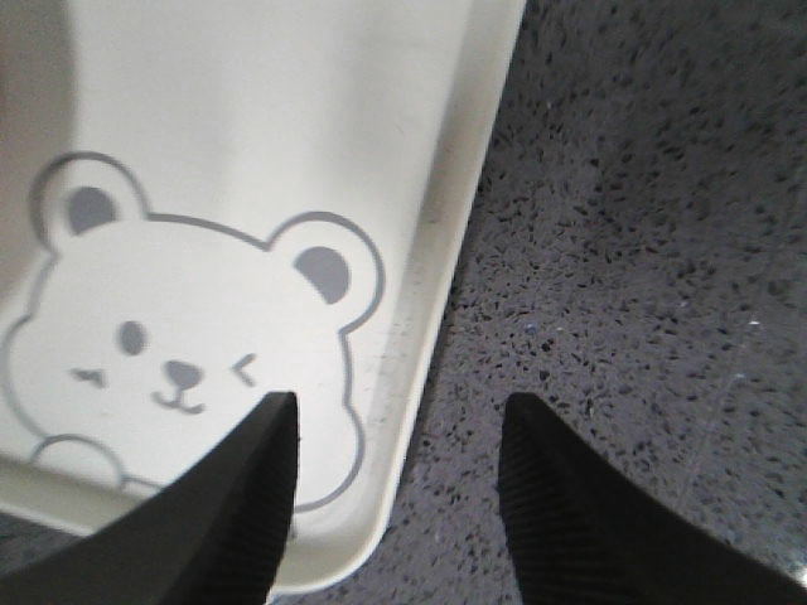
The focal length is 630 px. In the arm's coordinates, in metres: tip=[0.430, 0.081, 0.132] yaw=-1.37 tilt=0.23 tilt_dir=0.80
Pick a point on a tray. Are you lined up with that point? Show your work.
Tray: pixel (240, 183)
Going straight down, the gripper lands at: (427, 347)
Error right in the image ≈ -0.056 m
Error up in the image ≈ 0.046 m
Image right, in the arm's axes = (cos(yaw), sin(yaw)) = (cos(-1.37), sin(-1.37)) = (0.199, -0.980)
Image up, in the arm's axes = (-sin(yaw), cos(yaw)) = (0.980, 0.199)
Move = error right × image right + error up × image up = -0.056 × (0.199, -0.980) + 0.046 × (0.980, 0.199) = (0.034, 0.064) m
Target = tip + move = (0.430, 0.081) + (0.034, 0.064) = (0.464, 0.145) m
Length of the move = √(0.034² + 0.064²) = 0.072 m
Lined up (within 0.02 m)? 0.072 ≥ 0.02, so no
